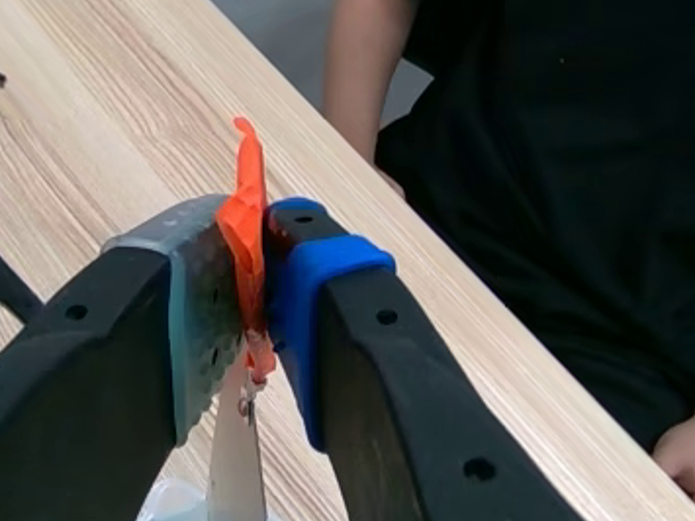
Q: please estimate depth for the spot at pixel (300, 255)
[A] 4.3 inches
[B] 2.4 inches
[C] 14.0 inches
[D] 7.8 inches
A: A
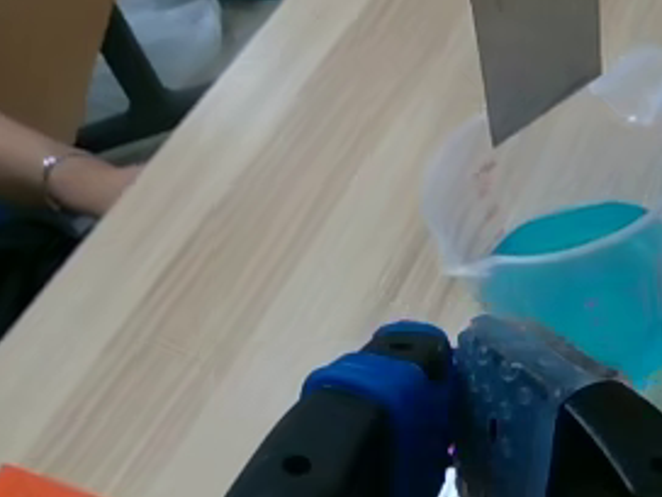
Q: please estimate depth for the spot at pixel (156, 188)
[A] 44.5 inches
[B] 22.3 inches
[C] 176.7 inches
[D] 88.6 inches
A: B
